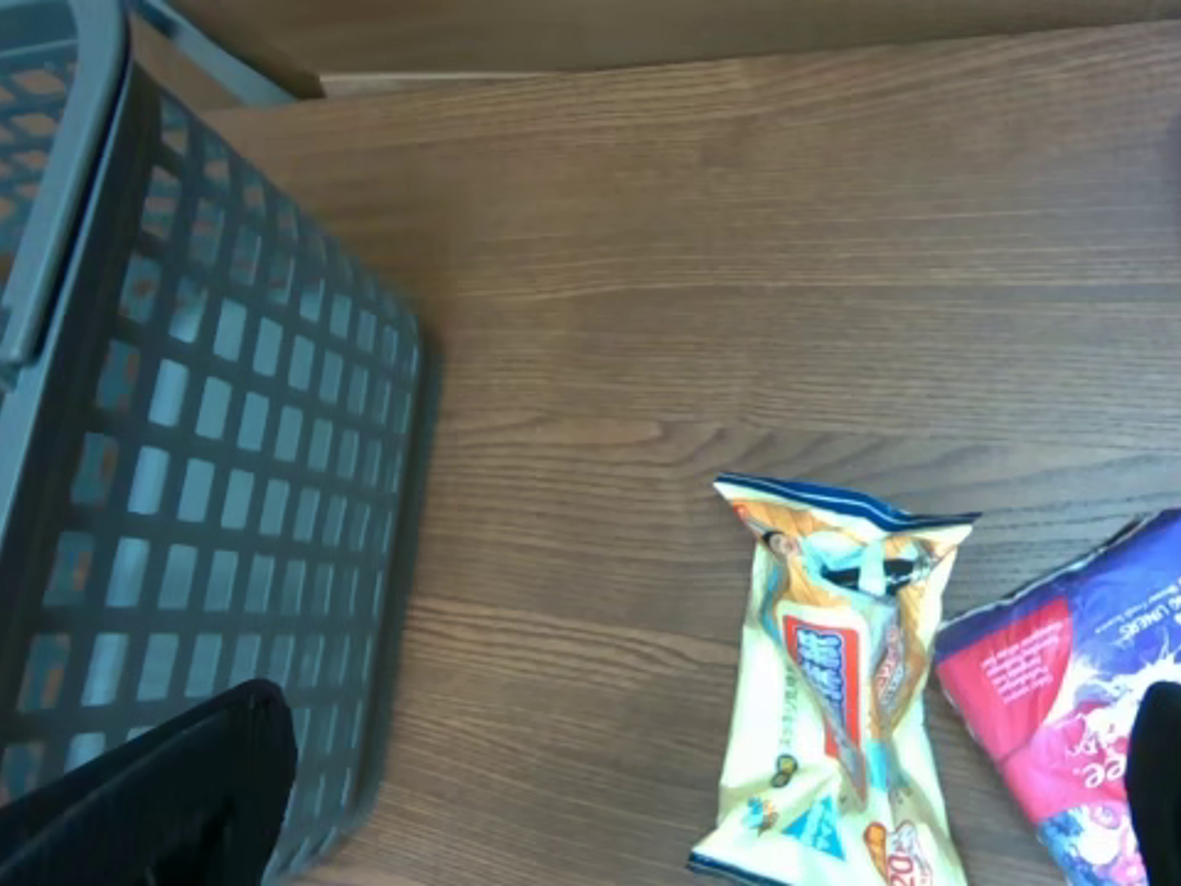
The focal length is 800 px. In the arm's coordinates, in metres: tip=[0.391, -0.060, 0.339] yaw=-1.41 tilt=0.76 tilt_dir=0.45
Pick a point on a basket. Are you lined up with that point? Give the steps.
Basket: pixel (170, 385)
Where the gripper would land, going straight down: (859, 681)
Gap right in the picture ≈ -0.258 m
Gap up in the picture ≈ 0.114 m
Picture right, in the arm's axes = (cos(yaw), sin(yaw)) = (cos(-1.41), sin(-1.41)) = (0.160, -0.987)
Picture up, in the arm's axes = (-sin(yaw), cos(yaw)) = (0.987, 0.160)
Move = gap right · picture right + gap up · picture up = -0.258 · (0.160, -0.987) + 0.114 · (0.987, 0.160) = (0.071, 0.273) m
Goal = tip + move = (0.391, -0.060) + (0.071, 0.273) = (0.462, 0.213) m
Length of the move = √(0.071² + 0.273²) = 0.282 m
Lined up (within 0.02 m)? 0.282 ≥ 0.02, so no
